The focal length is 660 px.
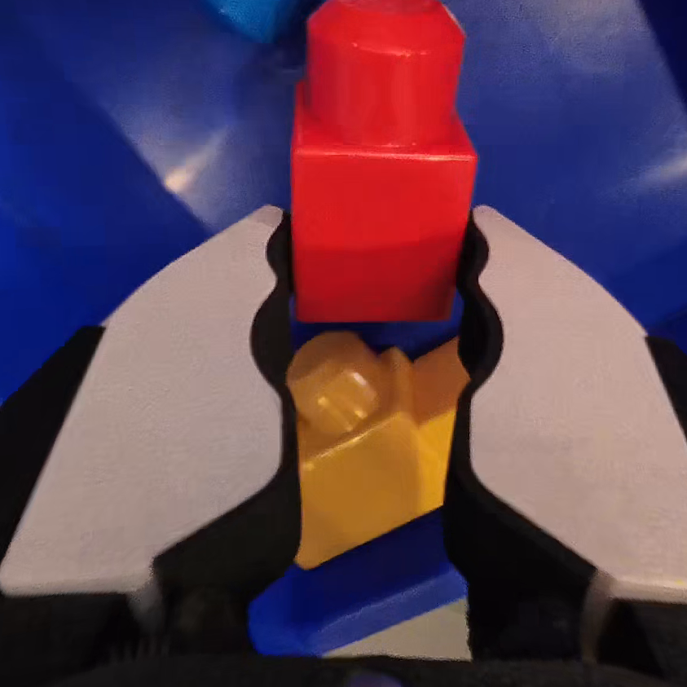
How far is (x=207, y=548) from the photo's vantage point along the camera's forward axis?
0.071 metres

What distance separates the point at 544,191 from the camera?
0.173m

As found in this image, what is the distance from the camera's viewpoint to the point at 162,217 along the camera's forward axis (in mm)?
185

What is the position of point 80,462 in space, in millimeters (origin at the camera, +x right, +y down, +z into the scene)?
(-29, 12, 78)

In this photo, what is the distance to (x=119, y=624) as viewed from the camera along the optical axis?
0.219 feet

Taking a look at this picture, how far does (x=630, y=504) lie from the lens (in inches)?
2.81

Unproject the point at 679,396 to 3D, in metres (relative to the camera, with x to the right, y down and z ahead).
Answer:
(0.043, 0.006, 0.083)

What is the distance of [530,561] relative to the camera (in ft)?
0.229

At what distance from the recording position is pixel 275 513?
7.5 cm

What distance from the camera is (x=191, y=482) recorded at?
75 millimetres

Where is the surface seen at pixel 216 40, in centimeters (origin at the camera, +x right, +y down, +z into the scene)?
(-3.1, -7.6, 15.4)

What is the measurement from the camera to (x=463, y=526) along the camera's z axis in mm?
76
